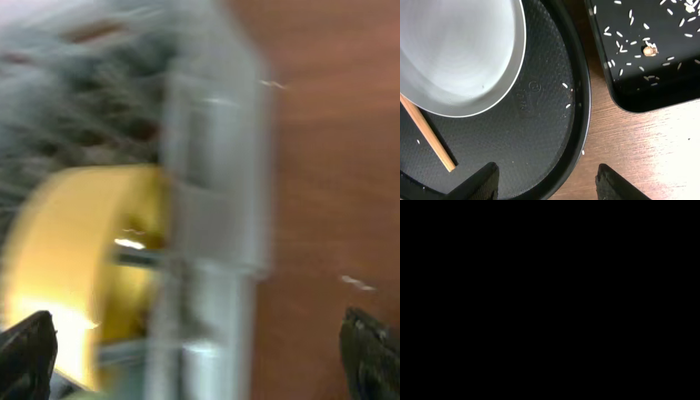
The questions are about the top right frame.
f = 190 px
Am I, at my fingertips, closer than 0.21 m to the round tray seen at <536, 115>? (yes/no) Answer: yes
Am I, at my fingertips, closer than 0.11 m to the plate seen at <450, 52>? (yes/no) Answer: no
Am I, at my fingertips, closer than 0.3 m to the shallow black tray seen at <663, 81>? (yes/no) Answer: yes
